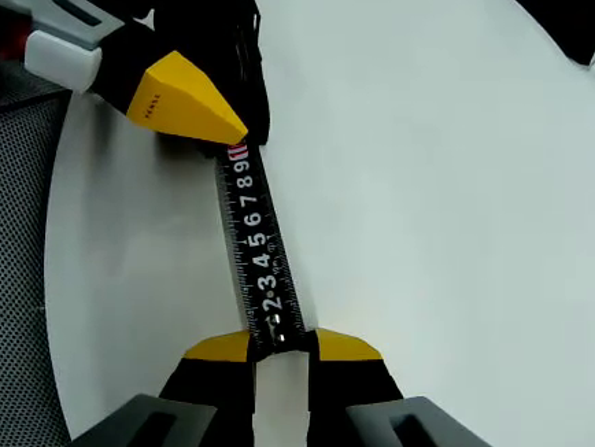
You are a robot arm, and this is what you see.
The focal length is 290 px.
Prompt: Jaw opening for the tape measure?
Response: Approx. 2.2cm.

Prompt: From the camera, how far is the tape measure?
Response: Approx. 10.9cm.

